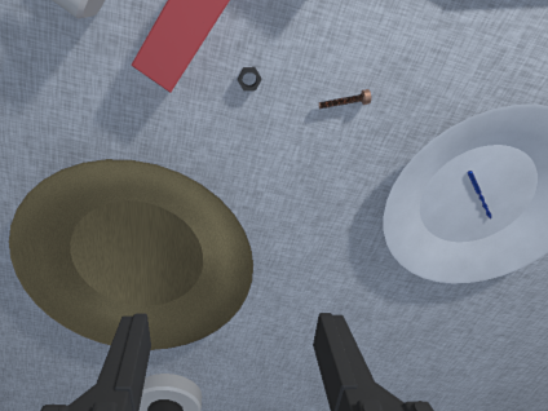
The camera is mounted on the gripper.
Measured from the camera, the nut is 28.0 cm away.
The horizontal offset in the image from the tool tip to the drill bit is 22.2 cm to the right.
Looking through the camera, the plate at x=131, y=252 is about 36.3 cm away.
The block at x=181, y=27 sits 24.1 cm from the camera.
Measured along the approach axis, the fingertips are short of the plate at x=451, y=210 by 18.4 cm.
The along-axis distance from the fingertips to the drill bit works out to 17.9 cm.
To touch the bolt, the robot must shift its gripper 10.5 cm to the right, 4.3 cm up and 18.2 cm forward.
